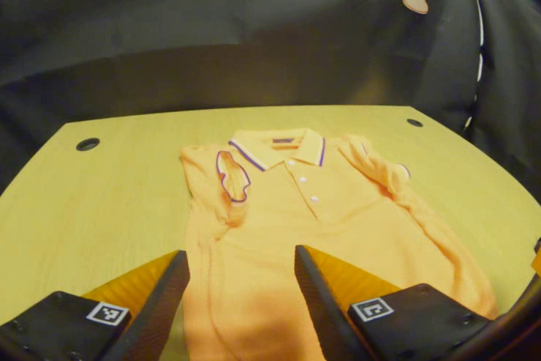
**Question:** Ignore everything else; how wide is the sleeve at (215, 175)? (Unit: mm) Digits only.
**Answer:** 86

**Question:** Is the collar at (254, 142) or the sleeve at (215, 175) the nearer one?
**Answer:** sleeve

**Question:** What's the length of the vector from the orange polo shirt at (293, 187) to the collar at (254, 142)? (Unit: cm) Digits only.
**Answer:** 13.6

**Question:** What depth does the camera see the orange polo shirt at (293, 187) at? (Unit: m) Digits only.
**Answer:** 0.336

